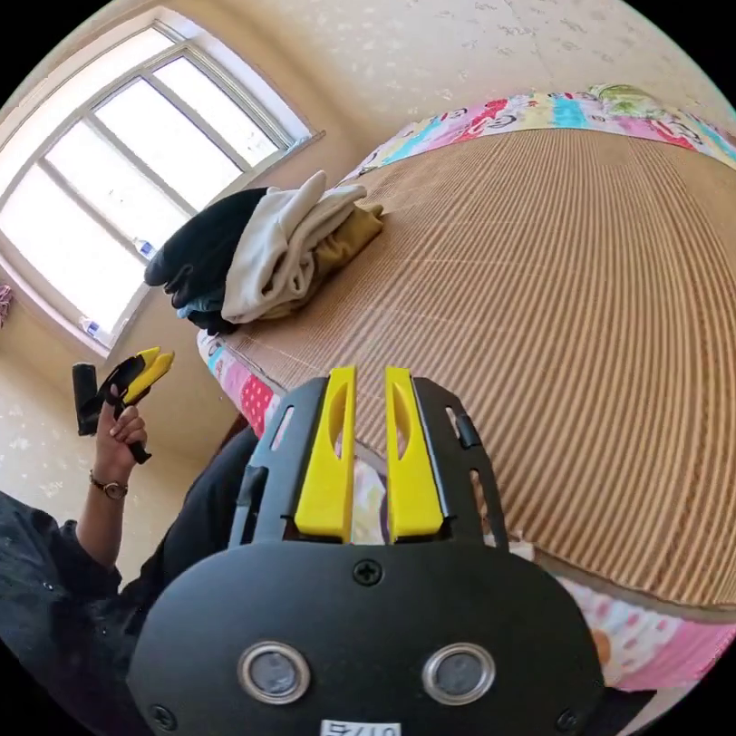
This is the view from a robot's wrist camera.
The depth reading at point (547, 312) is 22.9 cm.
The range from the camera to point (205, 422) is 165.4 cm.
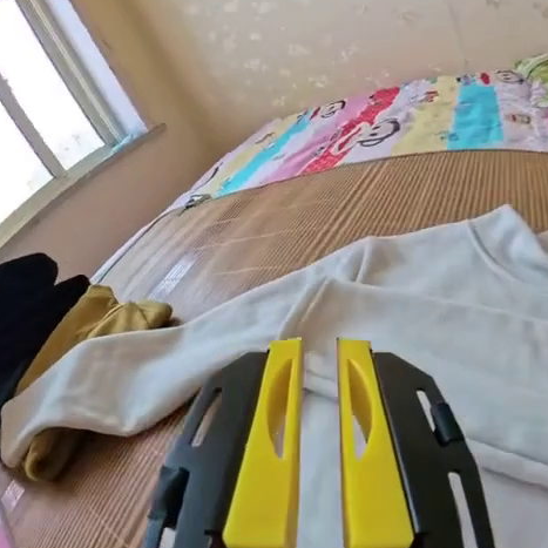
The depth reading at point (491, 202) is 46.3 cm.
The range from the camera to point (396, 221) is 53.4 cm.
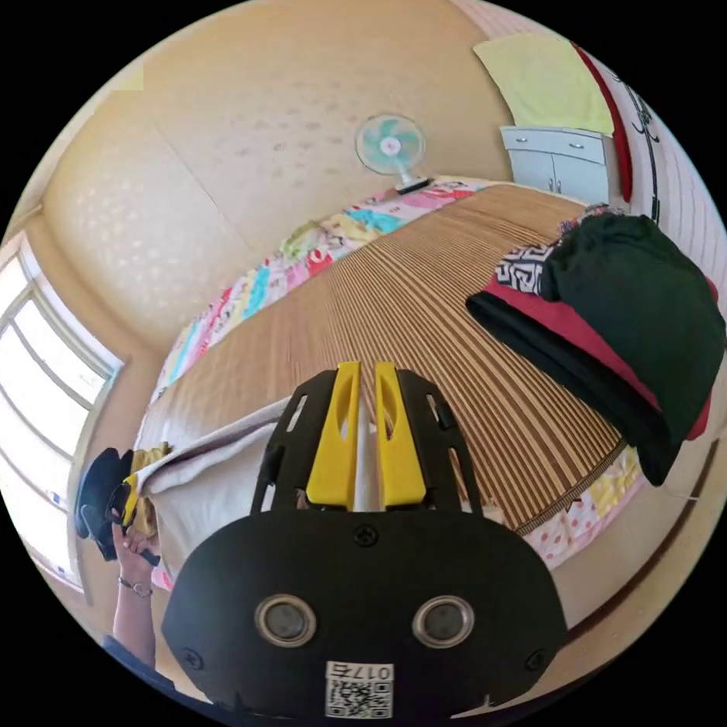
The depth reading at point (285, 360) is 62.3 cm.
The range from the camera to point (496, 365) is 34.0 cm.
